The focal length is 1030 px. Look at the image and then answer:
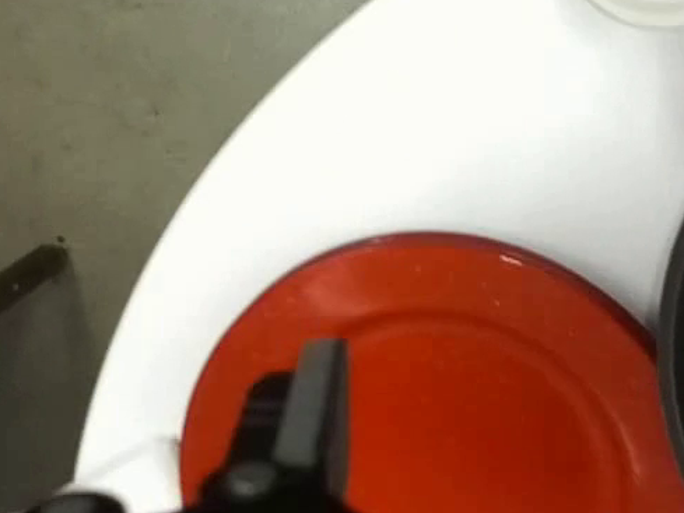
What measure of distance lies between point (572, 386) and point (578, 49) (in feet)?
0.513

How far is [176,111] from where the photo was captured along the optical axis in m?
1.399

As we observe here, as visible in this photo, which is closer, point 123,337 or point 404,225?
point 404,225

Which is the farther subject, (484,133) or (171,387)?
(171,387)

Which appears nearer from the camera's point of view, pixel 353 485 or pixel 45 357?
pixel 353 485

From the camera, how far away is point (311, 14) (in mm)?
1315

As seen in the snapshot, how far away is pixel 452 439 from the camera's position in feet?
1.652

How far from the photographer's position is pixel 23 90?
1.463 m

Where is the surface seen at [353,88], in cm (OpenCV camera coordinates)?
(0.6, -8.1, 49.4)

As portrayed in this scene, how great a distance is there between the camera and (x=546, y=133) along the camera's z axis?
1.544ft

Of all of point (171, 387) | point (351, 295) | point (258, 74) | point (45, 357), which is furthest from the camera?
point (45, 357)

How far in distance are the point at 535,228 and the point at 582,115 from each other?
5.8 cm

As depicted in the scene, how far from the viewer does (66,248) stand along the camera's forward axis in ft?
4.897

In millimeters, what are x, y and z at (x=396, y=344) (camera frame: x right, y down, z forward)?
(27, 43, 500)

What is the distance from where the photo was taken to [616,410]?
0.466m

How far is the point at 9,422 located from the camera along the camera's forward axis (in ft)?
5.216

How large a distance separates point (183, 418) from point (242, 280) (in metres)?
0.077

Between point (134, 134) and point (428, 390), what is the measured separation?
100.5 cm

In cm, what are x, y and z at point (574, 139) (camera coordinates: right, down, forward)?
(10.8, -5.4, 46.8)

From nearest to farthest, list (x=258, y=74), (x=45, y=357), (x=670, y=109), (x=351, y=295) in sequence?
1. (x=670, y=109)
2. (x=351, y=295)
3. (x=258, y=74)
4. (x=45, y=357)

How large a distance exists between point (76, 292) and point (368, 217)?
3.533ft

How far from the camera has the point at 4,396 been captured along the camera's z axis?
5.192ft

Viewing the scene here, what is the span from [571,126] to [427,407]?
15.3 centimetres
